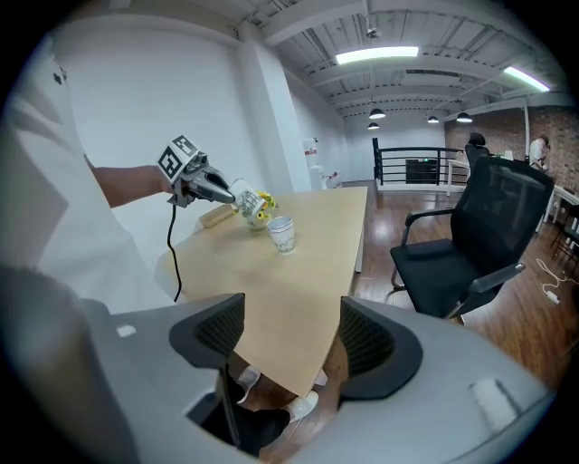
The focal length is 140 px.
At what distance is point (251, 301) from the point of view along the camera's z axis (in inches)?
11.15

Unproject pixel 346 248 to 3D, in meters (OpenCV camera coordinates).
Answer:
(0.151, 0.051, 0.360)

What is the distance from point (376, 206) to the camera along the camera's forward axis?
2.23 metres

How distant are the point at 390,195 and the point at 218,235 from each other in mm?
3206

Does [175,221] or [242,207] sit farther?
[175,221]

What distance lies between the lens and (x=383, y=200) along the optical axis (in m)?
2.35

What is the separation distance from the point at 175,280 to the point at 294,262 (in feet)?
1.51

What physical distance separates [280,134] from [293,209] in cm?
98.7

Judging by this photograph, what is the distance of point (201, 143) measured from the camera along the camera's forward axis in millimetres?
814

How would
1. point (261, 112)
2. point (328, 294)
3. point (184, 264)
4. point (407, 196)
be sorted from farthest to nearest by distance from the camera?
point (407, 196)
point (261, 112)
point (184, 264)
point (328, 294)

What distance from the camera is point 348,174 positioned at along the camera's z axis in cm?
519.3

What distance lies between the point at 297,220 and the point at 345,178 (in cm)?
490.3

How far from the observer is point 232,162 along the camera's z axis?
1.06 meters

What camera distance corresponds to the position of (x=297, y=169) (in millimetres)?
1510

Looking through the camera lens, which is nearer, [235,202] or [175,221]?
[235,202]

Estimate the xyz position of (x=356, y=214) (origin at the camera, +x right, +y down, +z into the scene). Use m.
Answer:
(0.264, -0.064, 0.515)

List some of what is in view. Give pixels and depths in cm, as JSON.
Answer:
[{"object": "standing cup", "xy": [282, 233], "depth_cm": 37.0}]

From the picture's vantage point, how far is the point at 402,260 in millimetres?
601
